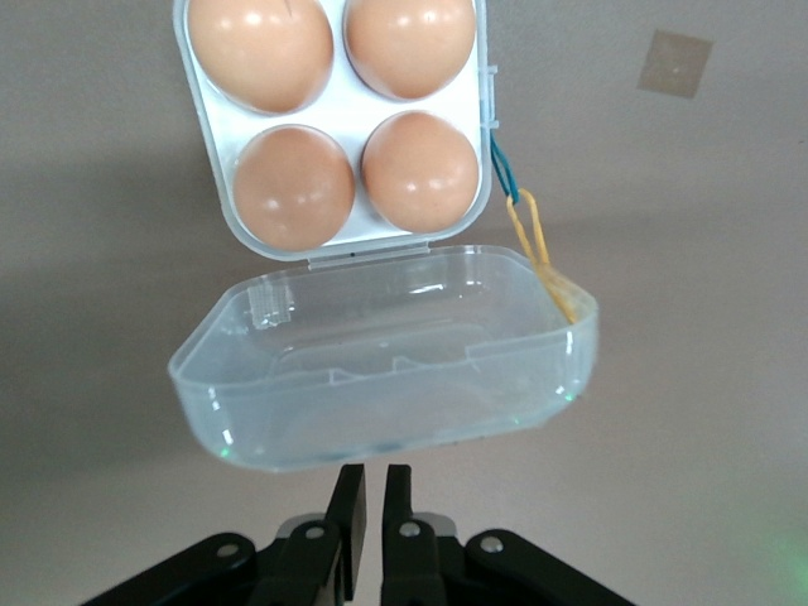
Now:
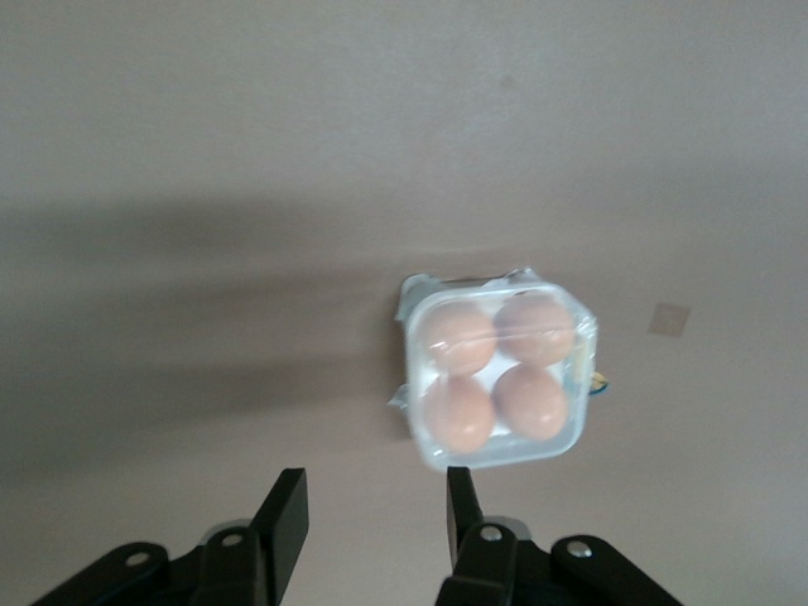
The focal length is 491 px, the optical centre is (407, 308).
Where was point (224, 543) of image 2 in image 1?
on the gripper
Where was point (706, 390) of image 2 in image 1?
[734, 193]
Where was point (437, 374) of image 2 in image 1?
[256, 126]
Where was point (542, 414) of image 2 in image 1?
[428, 179]
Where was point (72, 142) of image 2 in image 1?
out of view
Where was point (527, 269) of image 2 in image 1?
out of view
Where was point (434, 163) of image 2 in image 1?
out of view
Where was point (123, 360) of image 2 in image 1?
out of view
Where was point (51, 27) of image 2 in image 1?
out of view
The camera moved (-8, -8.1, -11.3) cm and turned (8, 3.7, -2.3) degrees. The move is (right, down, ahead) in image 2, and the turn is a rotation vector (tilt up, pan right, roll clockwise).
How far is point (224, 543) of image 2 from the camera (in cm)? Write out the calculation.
Same point in image 1: it moves with the camera, so can't triangulate
Depth by eye ≈ 11.4 cm
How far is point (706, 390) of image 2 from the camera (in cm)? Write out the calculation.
Same point in image 1: (734, 193)
Lens distortion: small
Without the rotation = (734, 193) rotated by (-8, -3.7, 2.3) degrees = (687, 278)
Shift in y = 278 - 390 = -112 px
Pixels from centre = 278 - 308 = -30 px
Depth = (focal length × move down - pixels from centre × move ahead) / shift = (491 × (-8.1) - (-30) × (-11.3)) / (-112) = (-3977.1 - 339) / (-112) = -4316.1 / (-112) = 38.5 cm
